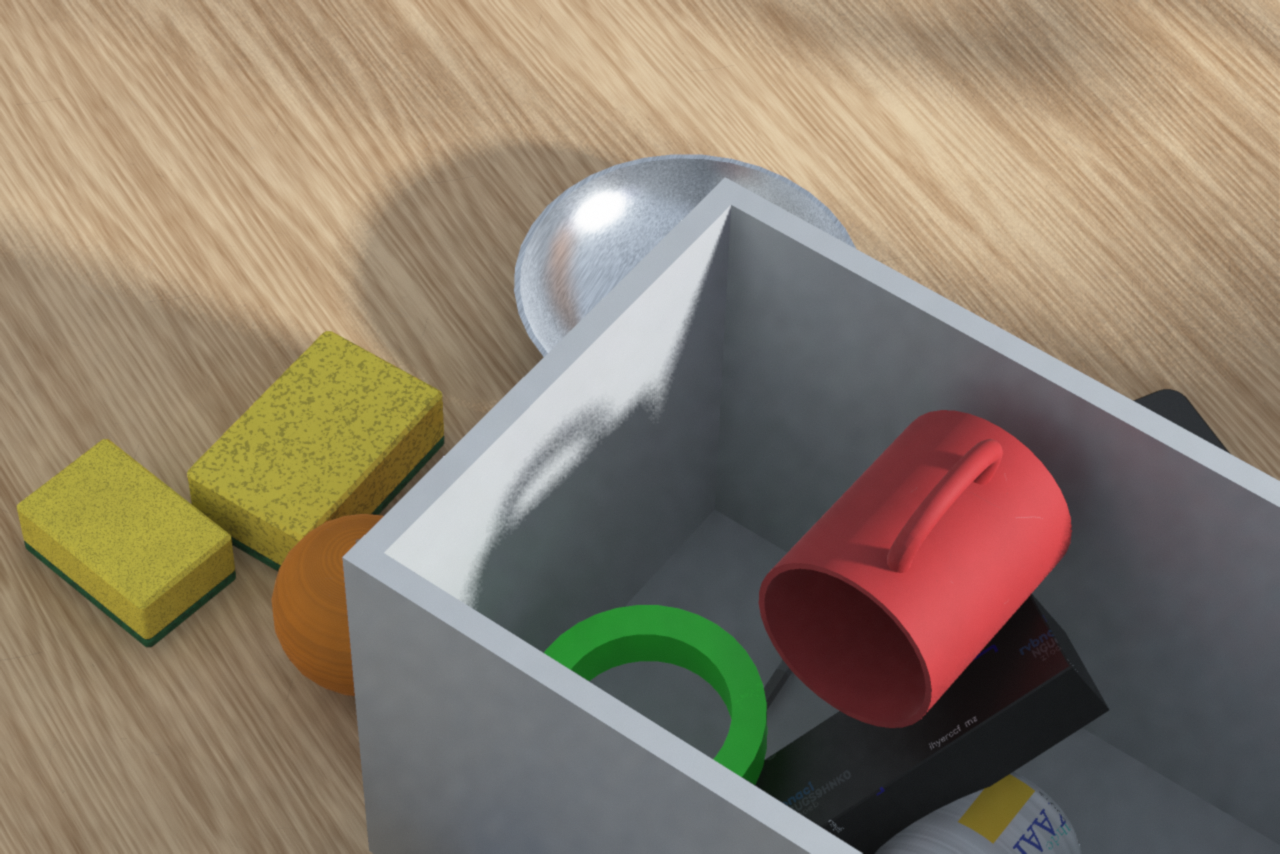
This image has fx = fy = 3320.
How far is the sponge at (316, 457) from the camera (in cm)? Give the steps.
Real size ≈ 11.8 cm
Endpoints: (232, 544), (402, 371)
Size in pixels = sqrt((402 - 232)^2 + (544 - 371)^2) = 243 px
Distance = focal length * real size / size in pixels = 3320 * 11.8 / 243 = 161.2 cm
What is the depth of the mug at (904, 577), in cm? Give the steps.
Real size ≈ 13.5 cm
Endpoints: (808, 687), (1022, 444)
Size in pixels = sqrt((1022 - 808)^2 + (687 - 444)^2) = 324 px
Distance = focal length * real size / size in pixels = 3320 * 13.5 / 324 = 138.3 cm
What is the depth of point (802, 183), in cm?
174.9
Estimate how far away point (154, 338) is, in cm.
167.5
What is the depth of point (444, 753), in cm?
137.5
